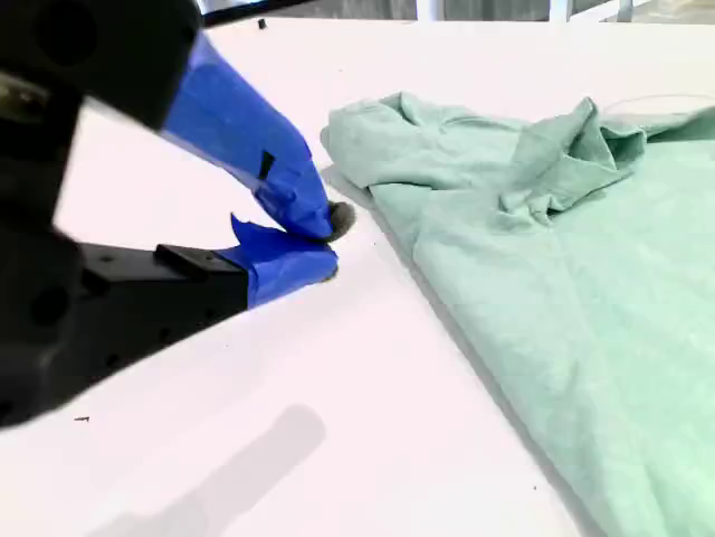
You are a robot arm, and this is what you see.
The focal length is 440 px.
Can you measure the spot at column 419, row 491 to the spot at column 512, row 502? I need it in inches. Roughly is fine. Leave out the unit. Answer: 1
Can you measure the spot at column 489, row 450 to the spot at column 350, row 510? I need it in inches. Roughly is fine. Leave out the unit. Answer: 2
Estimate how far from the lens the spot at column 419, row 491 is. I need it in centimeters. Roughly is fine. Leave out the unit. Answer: 14
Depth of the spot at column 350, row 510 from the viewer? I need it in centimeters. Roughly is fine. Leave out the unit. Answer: 14
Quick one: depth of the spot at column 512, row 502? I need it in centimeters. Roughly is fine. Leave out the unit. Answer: 14
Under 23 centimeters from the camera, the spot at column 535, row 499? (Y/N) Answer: Y
